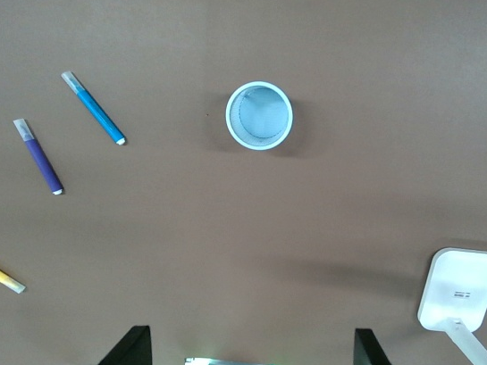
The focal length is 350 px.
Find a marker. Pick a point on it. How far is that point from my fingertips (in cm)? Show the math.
Where the fingertips would meet: at (256, 336), depth ≈ 16.4 cm
Marker: at (85, 97), depth ≈ 54.7 cm
Ahead = object depth - fingertip depth = 54.7 - 16.4 = 38.3 cm
Right of the fingertips ≈ -29.8 cm
Down from the fingertips ≈ -24.1 cm
Distance = √(ahead² + right² + down²) = √(38.3² + (-29.8)² + (-24.1)²) = 54.2 cm
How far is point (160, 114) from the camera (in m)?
0.562
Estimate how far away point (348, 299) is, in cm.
66.1
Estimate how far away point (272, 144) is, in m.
0.468
